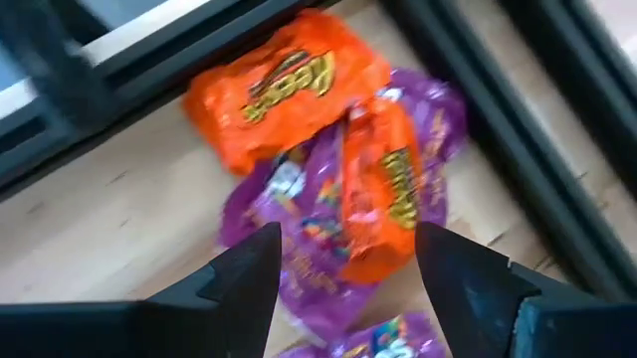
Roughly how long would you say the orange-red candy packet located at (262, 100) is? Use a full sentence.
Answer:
Measured along its longest side, the orange-red candy packet located at (262, 100) is about 8.6 cm.
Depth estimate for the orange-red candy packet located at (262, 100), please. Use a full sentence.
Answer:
The orange-red candy packet located at (262, 100) lies at roughly 14.5 cm from the camera.
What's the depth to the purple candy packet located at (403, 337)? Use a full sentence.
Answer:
From where the picture was taken, the purple candy packet located at (403, 337) is about 14.7 cm away.
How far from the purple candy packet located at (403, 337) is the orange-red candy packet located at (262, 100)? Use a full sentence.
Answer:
A string stretched from the orange-red candy packet located at (262, 100) to the purple candy packet located at (403, 337) would measure 12.5 cm.
